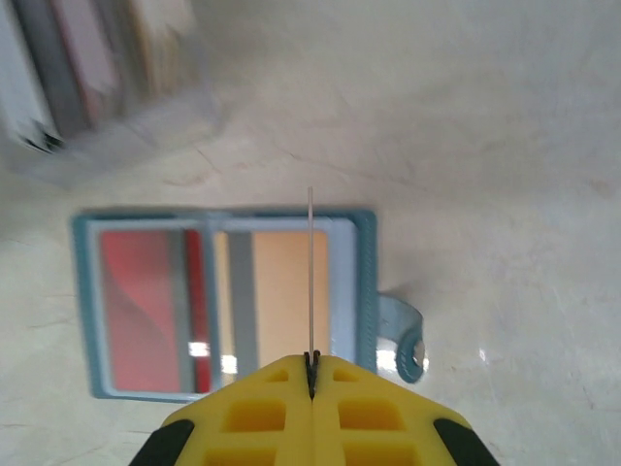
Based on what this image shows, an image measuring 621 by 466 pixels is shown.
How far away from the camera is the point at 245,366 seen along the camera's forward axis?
0.192m

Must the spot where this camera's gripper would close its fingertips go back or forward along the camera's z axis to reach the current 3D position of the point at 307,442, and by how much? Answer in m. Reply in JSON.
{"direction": "back", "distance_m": 0.036}

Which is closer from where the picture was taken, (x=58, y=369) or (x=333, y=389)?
(x=333, y=389)

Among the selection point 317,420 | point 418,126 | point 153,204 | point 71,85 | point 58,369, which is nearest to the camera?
point 317,420

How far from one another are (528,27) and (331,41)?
3.33 inches

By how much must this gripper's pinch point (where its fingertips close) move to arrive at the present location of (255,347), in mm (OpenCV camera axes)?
(-26, 21, 97)

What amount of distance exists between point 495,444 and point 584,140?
5.97 inches

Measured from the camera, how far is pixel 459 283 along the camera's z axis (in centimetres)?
18.0

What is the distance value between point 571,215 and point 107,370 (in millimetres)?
244

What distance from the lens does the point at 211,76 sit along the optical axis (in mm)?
185

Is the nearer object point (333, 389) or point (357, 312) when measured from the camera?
point (333, 389)

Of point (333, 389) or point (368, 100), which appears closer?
point (333, 389)

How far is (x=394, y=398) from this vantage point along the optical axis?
0.069 metres

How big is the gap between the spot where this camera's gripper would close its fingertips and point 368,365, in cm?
10.1

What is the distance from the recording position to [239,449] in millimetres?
56

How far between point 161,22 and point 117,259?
121 millimetres

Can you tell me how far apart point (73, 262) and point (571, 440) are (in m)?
0.272

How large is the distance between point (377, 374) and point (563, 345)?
0.288 feet

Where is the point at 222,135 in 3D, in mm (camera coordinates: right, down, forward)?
(-41, -49, 188)

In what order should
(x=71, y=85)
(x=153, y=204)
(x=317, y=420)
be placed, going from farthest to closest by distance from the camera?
(x=153, y=204) → (x=71, y=85) → (x=317, y=420)

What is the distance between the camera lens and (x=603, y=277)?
0.171m

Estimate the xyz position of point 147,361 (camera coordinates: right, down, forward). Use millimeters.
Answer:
(-84, 67, 199)

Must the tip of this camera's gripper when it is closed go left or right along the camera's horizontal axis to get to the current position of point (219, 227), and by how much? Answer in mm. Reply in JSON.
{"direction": "left", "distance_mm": 44}

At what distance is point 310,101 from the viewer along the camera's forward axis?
17.9 cm

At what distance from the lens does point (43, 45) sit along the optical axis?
0.134 meters

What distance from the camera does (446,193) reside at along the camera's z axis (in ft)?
0.577

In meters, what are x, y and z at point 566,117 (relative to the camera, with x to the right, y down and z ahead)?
(0.113, -0.051, 0.164)
